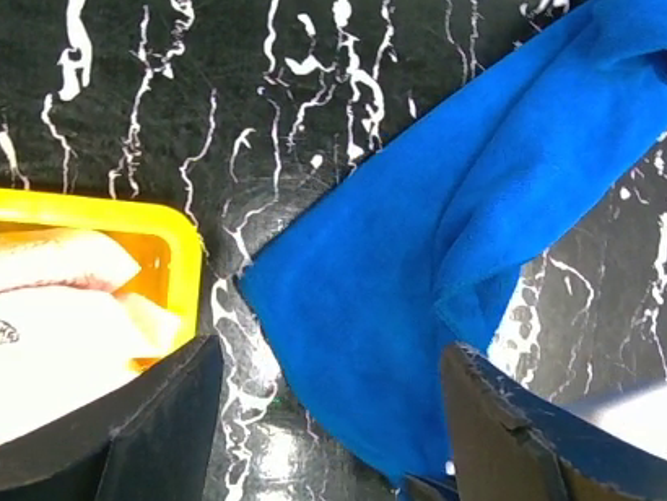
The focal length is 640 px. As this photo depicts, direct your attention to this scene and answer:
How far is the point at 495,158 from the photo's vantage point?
33.2 centimetres

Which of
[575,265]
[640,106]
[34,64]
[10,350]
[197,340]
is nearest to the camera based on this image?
[197,340]

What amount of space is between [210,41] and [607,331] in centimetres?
28.1

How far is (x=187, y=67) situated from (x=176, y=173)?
5.1 cm

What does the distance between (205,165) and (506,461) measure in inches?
9.95

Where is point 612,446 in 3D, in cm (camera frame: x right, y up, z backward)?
(3.8, -2.7, -8.4)

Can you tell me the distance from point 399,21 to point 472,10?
0.140ft

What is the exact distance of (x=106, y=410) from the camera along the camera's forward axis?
94 millimetres

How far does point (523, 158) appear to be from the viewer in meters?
0.329

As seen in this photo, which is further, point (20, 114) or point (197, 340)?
point (20, 114)

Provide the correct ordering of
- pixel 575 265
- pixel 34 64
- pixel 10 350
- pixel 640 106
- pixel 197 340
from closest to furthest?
pixel 197 340
pixel 10 350
pixel 34 64
pixel 640 106
pixel 575 265

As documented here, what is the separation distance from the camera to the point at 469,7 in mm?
343

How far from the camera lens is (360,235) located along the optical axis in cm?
33.2

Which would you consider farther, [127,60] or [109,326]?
[127,60]

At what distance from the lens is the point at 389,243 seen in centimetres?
33.5

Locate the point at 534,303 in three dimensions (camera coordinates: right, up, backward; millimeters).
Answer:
(117, -31, -368)

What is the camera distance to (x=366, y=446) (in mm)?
339

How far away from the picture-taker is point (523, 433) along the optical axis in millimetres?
88

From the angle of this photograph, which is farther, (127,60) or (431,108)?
(431,108)

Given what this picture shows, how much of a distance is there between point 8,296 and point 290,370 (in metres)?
0.144

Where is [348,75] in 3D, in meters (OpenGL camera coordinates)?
(0.008, 0.090, -0.330)

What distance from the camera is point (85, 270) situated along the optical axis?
25.3 centimetres

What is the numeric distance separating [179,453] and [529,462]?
2.37 inches
